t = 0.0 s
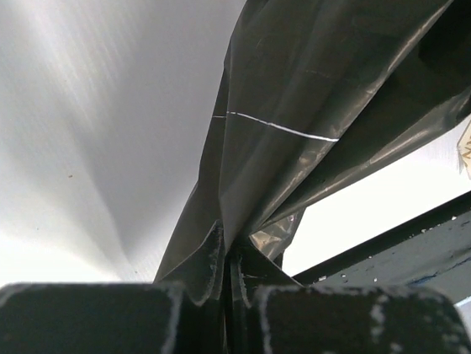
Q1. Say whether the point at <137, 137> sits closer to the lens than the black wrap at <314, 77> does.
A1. No.

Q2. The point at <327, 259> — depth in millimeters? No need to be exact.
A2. 271 mm.

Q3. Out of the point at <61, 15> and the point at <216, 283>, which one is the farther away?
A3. The point at <61, 15>.

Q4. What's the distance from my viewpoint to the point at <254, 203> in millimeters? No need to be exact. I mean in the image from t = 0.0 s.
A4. 118 mm.

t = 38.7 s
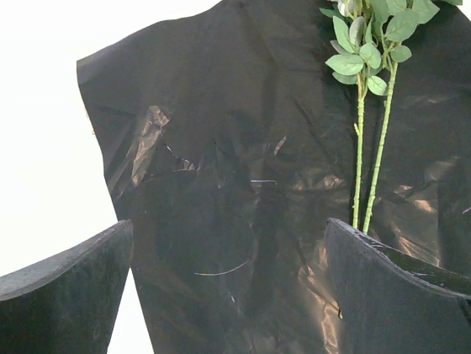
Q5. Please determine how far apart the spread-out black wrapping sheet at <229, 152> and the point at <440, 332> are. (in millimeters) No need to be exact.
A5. 340 mm.

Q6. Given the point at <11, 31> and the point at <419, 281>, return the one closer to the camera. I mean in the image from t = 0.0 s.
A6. The point at <11, 31>.

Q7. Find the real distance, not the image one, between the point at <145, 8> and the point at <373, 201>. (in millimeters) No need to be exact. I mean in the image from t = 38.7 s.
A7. 427 mm.

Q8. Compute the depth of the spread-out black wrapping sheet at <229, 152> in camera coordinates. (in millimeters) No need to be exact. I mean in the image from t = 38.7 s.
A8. 397 mm.

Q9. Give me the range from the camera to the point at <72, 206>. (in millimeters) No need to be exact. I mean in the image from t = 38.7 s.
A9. 392 mm.

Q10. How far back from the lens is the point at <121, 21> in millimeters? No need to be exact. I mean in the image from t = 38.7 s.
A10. 497 mm.

